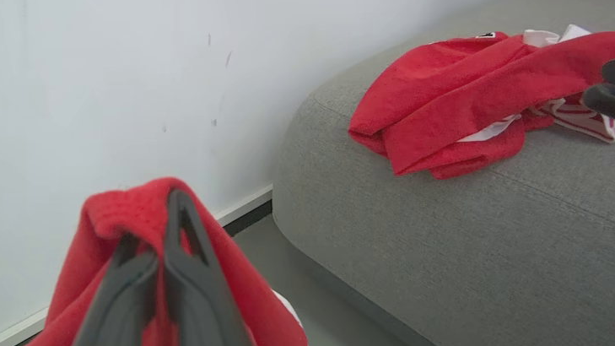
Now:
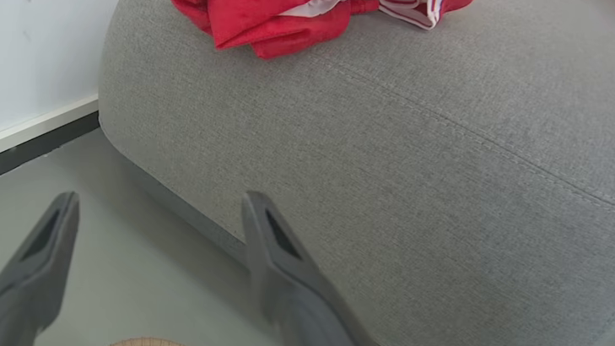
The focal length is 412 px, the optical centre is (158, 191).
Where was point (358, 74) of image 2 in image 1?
[540, 191]
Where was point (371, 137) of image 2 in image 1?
[561, 250]
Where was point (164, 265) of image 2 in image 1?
out of view
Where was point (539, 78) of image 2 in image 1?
out of view
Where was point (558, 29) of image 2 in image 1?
out of view
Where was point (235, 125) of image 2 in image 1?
[415, 233]
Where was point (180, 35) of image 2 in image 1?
[355, 156]
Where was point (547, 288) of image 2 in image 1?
out of view
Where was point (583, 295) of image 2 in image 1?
out of view
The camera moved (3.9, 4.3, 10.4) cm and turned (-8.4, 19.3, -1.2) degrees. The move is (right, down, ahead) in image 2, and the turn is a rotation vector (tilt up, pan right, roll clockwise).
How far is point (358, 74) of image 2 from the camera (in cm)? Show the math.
Match in image 1: (540, 191)
Lens distortion: too large to triangulate
Depth by eye: about 33.9 cm
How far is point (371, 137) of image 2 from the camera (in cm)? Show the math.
Match in image 1: (561, 250)
Lens distortion: too large to triangulate
Depth by eye: about 33.4 cm
